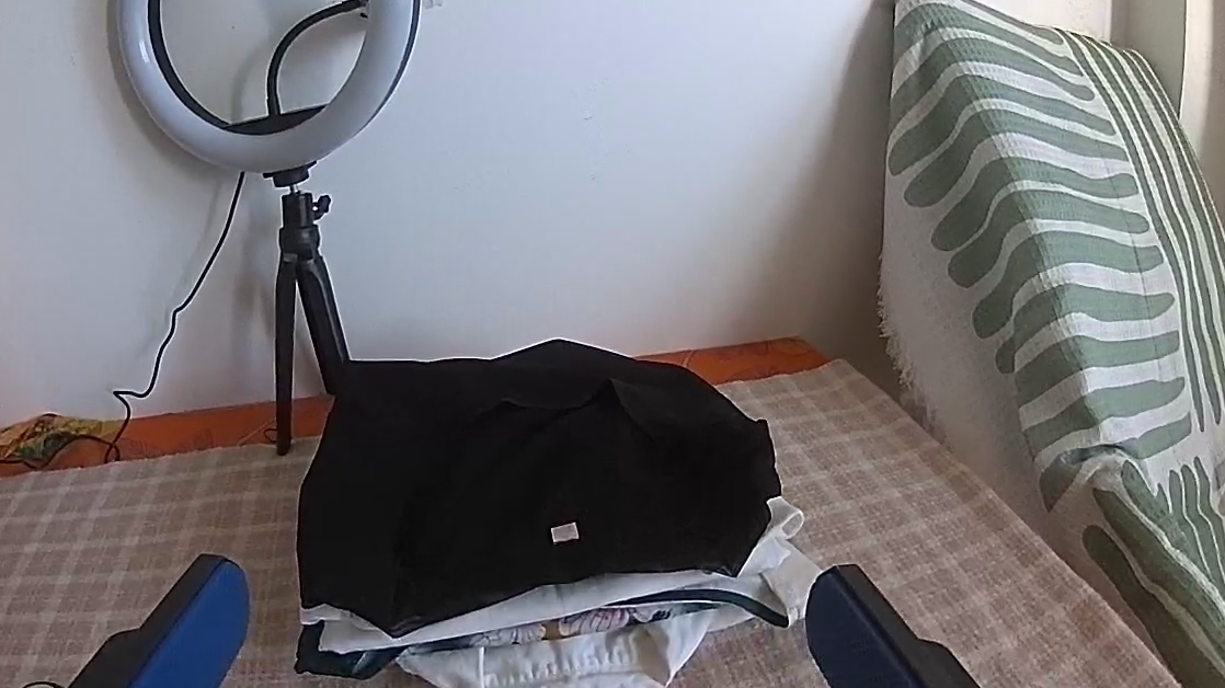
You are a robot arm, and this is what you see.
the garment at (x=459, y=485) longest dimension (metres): 0.265
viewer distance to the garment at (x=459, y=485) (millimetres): 371
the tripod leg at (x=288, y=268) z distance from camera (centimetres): 51.6
